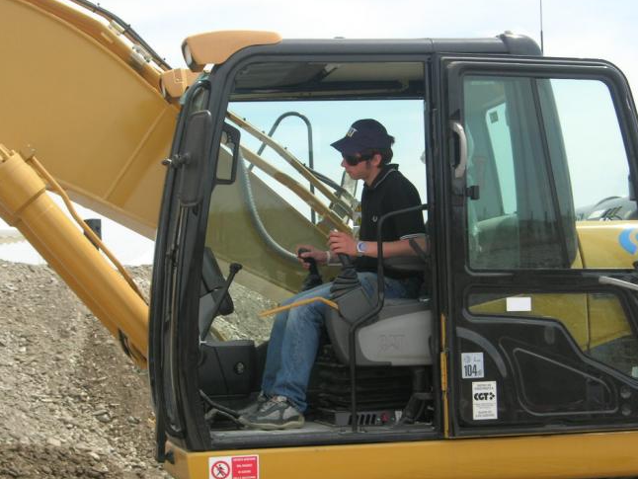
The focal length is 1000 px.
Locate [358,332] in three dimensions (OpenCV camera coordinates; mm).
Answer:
(171, 398, 4281)

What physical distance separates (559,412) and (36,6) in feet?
10.3

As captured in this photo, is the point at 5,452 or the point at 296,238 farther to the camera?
the point at 5,452

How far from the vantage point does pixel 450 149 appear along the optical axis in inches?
163

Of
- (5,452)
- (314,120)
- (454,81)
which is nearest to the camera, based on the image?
(454,81)

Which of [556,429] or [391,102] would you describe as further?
[391,102]

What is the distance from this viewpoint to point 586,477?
14.0 feet

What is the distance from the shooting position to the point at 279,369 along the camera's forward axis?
14.5 feet

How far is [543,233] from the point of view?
4.28m

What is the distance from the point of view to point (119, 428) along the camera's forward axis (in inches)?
361

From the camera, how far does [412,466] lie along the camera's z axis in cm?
407

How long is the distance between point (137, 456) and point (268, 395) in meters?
4.52

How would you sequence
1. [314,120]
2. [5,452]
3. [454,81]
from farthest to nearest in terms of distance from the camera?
[5,452] > [314,120] > [454,81]

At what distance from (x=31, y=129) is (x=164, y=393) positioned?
1.59 m

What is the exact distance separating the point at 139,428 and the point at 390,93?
5.11 metres

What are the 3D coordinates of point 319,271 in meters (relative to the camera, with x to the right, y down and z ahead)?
(0.00, 0.17, 5.25)

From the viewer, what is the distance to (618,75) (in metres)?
4.36

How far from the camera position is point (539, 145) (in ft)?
14.2

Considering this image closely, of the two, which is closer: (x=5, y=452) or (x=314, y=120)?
(x=314, y=120)

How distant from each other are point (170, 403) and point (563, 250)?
1.79 m

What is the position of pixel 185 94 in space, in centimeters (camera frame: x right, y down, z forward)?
(-60, -65, 445)

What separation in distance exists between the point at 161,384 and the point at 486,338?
139cm

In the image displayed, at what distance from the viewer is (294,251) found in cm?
547
